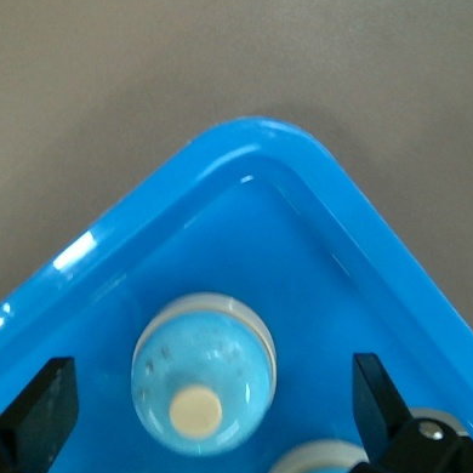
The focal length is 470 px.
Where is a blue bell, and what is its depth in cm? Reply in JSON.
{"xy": [205, 370], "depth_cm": 17.7}
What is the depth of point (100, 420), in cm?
22.0
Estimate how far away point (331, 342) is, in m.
0.21
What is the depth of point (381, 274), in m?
0.18
